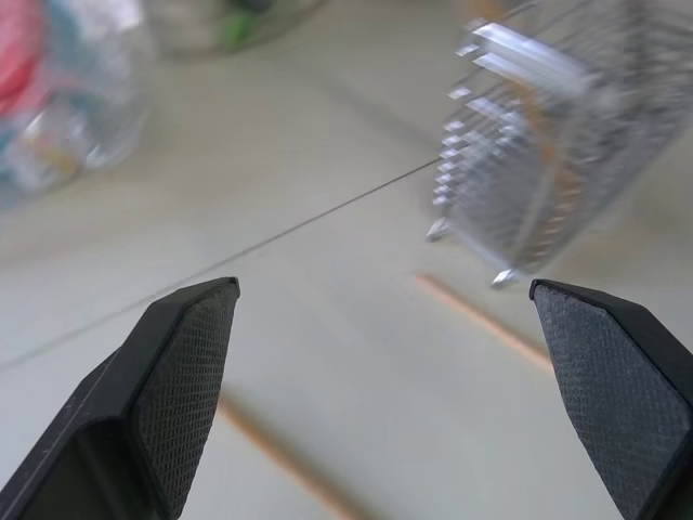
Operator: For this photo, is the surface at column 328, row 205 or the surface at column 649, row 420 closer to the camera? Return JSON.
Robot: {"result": "surface at column 649, row 420"}
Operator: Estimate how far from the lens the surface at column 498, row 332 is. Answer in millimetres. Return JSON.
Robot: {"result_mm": 256}
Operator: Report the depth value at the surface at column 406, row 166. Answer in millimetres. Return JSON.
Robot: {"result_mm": 345}
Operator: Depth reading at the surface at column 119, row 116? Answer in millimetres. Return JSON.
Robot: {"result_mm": 352}
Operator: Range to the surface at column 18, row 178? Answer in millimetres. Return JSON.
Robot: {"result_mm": 350}
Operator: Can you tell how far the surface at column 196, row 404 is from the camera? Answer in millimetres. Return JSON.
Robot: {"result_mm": 76}
